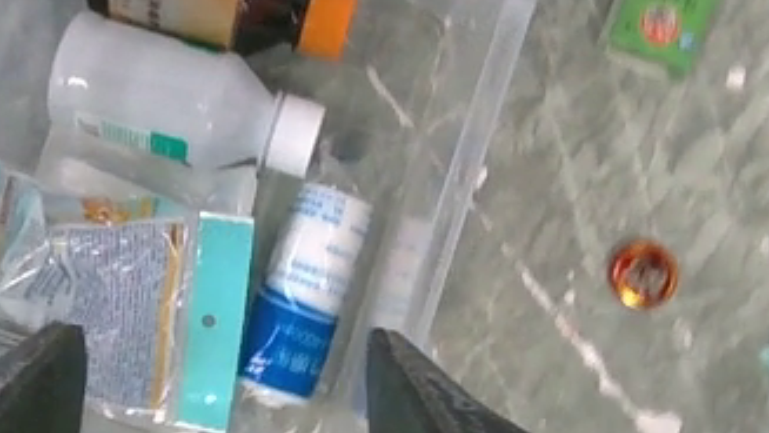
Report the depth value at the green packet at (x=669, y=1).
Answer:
35.2 centimetres
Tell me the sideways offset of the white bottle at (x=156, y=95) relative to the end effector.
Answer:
left 4.1 centimetres
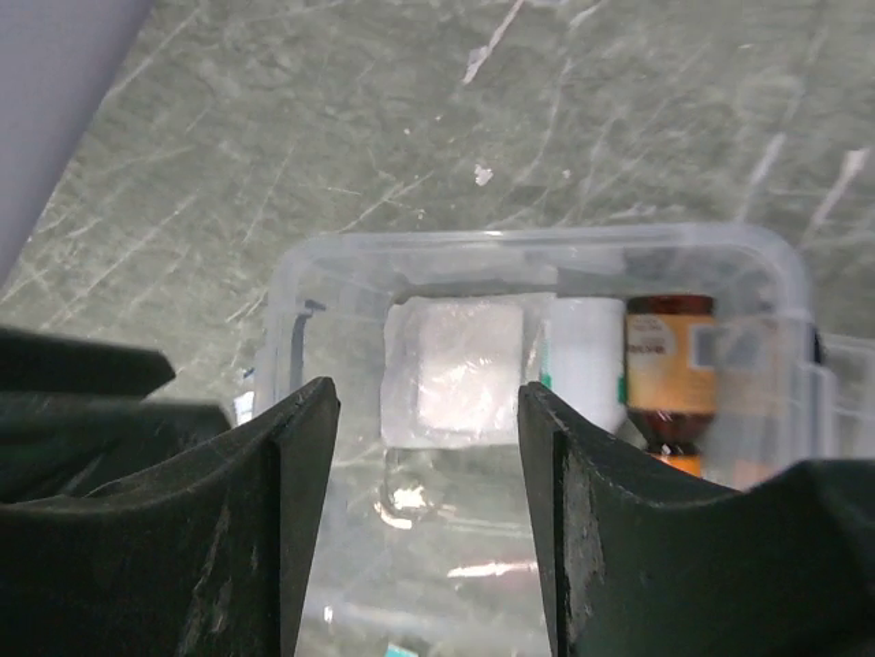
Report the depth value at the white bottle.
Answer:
28.1 centimetres
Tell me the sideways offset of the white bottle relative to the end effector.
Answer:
right 7.3 centimetres
